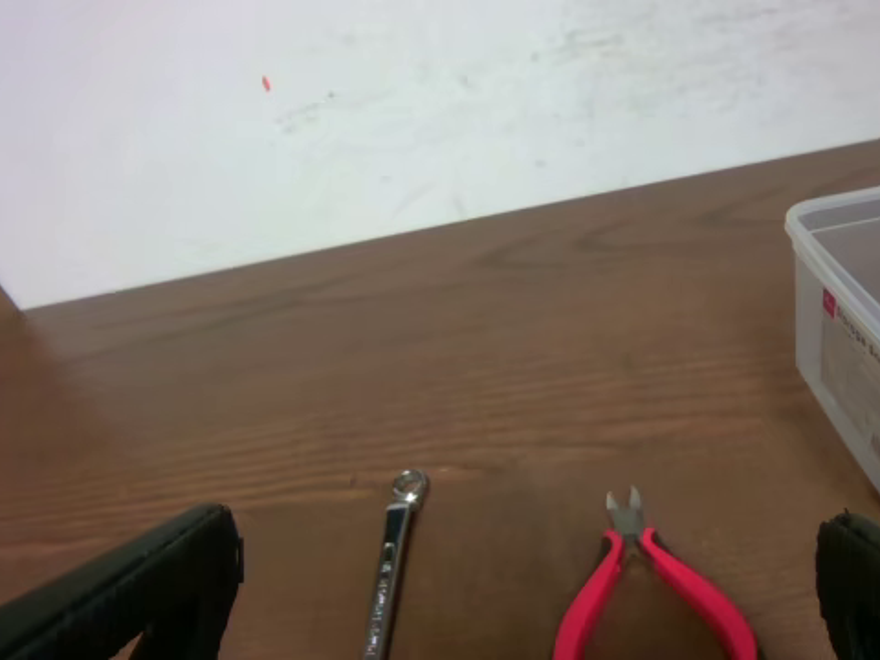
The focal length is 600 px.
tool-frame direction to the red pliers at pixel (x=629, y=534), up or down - down
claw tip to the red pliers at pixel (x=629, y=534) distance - 7.9 in
